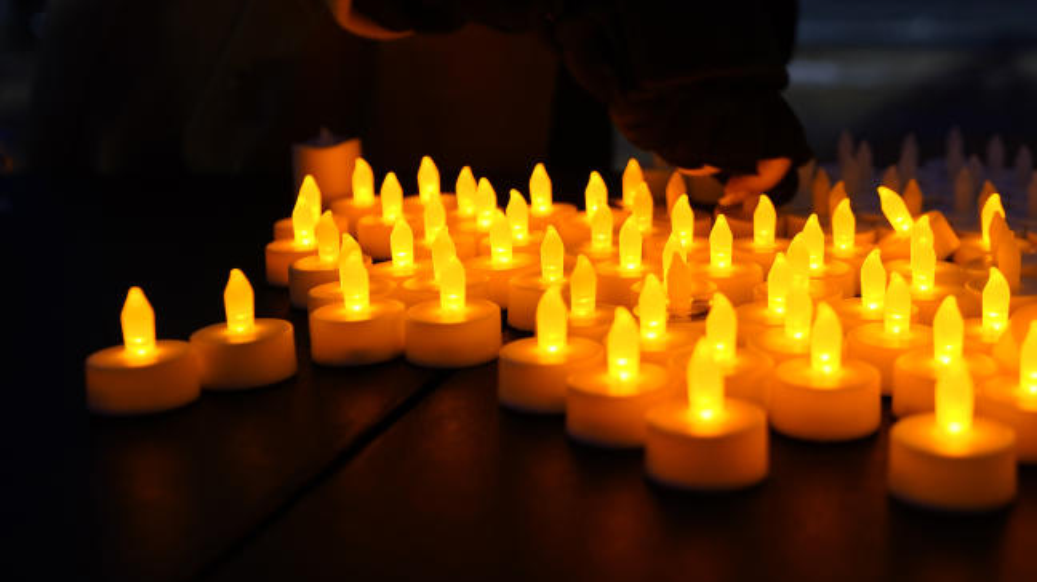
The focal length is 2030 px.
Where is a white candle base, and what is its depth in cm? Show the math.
Position in the image: (952, 464)
Edge pixels: (890, 458), (1016, 472)
Size in the image = √((1016 − 890)² + (472 − 458)²) = 127 px
True size ≈ 3.7 cm
Depth = focal length × true size ÷ size in the image = 2030 × 3.7 ÷ 127 = 59.1 cm
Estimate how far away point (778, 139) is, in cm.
91.9
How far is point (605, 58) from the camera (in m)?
0.92
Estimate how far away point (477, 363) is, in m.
0.74
